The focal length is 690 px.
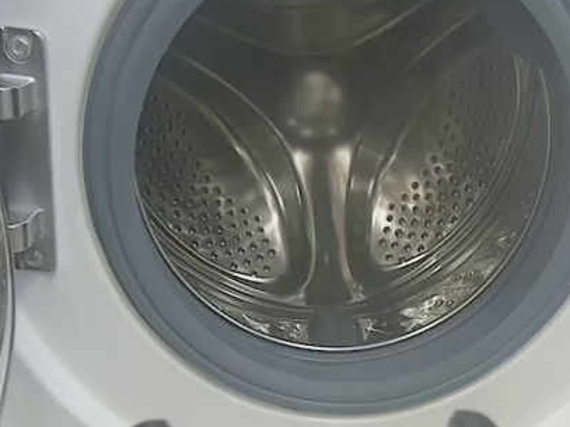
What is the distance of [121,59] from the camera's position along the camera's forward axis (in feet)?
1.288

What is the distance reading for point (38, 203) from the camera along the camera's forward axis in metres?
0.417

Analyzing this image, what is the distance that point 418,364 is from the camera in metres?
0.483

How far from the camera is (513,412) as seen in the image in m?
0.488

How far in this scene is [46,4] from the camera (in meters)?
0.384

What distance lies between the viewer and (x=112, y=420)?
1.541 feet

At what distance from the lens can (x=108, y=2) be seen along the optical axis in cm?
38.6

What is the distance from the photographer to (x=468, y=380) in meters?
0.478

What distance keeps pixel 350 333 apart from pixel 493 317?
10.3 centimetres

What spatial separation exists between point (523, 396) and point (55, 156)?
0.355 meters

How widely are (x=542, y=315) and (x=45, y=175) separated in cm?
33.0

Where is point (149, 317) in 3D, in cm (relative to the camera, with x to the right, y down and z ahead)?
(-8.8, 6.9, 44.9)

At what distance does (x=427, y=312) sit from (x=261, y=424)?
14.5 cm

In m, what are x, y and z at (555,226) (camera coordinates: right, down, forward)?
(0.178, 0.009, 0.448)

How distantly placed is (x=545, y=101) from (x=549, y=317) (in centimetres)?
14.5

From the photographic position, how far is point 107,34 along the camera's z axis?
0.394 metres

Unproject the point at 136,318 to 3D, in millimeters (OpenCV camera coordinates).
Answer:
(-97, 70, 452)

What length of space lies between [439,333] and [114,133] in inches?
10.03
